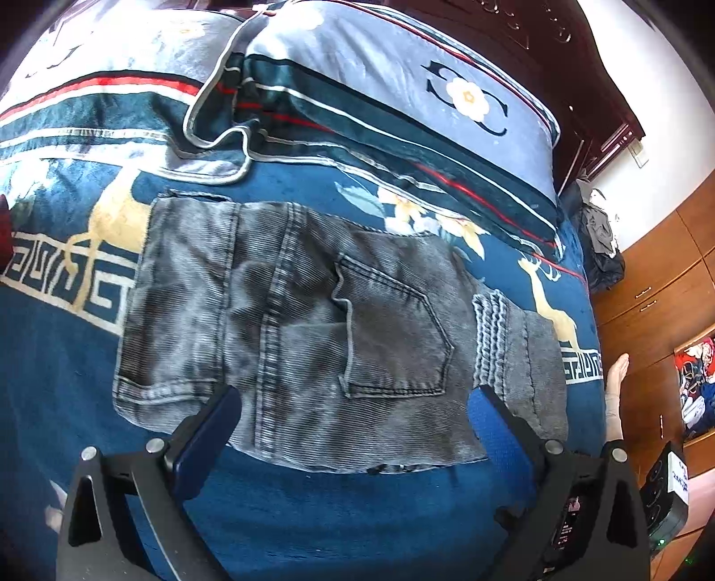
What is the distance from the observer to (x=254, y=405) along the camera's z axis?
13.0 centimetres

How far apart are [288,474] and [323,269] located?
14.5 centimetres

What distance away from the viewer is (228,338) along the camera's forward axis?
5.47 inches

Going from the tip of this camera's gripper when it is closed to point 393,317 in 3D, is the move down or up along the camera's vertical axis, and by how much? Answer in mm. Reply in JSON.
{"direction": "up", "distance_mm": 27}

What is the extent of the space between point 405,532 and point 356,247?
22.8 cm

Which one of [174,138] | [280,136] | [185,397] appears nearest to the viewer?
[185,397]

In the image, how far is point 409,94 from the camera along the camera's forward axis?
0.307 metres

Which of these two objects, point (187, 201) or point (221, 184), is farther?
point (221, 184)

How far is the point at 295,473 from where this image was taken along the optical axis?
0.156m

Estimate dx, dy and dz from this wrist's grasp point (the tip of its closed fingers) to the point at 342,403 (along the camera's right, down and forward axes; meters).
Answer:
(-0.006, 0.021, 0.024)

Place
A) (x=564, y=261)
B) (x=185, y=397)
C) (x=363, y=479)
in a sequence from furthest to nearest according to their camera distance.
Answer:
(x=564, y=261), (x=363, y=479), (x=185, y=397)

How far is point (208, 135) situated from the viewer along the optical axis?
0.739 ft

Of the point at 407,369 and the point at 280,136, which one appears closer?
the point at 407,369

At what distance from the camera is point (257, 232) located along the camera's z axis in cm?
16.7

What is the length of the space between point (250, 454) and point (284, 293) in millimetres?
99

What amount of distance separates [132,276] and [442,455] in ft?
0.909

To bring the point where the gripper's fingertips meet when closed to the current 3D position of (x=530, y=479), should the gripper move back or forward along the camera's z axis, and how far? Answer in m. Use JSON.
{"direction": "back", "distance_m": 0.076}

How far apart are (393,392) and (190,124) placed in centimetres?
32.5

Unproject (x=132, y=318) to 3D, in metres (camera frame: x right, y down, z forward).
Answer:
(-0.128, 0.006, 0.122)

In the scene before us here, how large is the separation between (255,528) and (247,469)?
4.4 cm

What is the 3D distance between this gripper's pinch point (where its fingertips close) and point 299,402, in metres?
0.037

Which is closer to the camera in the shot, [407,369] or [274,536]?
[274,536]

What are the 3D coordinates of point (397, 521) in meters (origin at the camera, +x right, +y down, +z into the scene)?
(0.034, 0.162, 0.160)

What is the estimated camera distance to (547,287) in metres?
0.386

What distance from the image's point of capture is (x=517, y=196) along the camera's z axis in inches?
14.73

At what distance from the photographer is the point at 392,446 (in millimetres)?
155

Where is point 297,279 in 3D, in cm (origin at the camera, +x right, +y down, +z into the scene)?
(-3.7, -1.9, 17.7)
